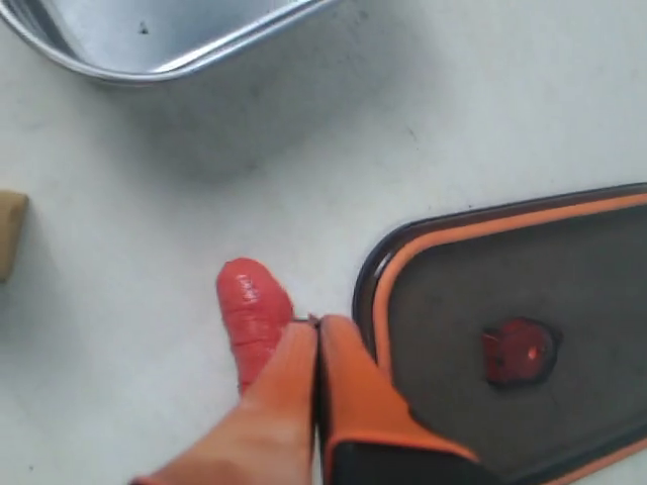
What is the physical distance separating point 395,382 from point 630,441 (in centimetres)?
16.0

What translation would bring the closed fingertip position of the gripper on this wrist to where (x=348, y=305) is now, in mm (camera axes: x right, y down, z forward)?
(13, 7, 106)

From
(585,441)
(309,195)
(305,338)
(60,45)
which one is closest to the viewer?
(305,338)

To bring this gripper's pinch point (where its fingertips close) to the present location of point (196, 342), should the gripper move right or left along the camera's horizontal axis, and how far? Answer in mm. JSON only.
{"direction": "left", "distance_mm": 50}

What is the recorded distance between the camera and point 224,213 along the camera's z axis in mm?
205

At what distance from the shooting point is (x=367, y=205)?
228mm

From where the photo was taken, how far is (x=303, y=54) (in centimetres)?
21.5

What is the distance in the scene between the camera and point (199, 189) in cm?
20.1

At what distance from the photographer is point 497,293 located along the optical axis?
10.10 inches

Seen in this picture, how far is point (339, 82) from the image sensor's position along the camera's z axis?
22.1cm

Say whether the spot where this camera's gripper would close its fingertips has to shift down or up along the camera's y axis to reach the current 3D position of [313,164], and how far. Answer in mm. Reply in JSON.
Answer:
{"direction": "up", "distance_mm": 56}

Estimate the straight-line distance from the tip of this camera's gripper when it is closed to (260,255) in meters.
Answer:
0.096

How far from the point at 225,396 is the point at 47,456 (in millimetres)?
67

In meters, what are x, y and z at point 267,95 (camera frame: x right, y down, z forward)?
(-0.023, -0.053, 0.210)

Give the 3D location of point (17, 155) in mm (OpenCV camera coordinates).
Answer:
(-108, -23, 179)

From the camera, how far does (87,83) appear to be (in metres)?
0.186

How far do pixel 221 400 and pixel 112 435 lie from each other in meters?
0.042

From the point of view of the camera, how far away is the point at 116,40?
187mm

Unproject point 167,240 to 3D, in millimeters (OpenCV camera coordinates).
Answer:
(-61, 8, 198)

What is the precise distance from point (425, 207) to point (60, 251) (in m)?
0.157

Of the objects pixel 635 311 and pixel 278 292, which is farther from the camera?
pixel 635 311

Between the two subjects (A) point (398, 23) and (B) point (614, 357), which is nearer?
(A) point (398, 23)

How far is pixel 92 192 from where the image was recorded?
0.617 feet

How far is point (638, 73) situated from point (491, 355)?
7.23 inches

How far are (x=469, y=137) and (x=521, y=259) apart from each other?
0.229 feet

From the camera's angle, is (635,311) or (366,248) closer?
(366,248)

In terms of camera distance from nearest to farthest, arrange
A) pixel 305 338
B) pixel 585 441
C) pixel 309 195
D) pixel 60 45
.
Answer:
pixel 305 338
pixel 60 45
pixel 309 195
pixel 585 441
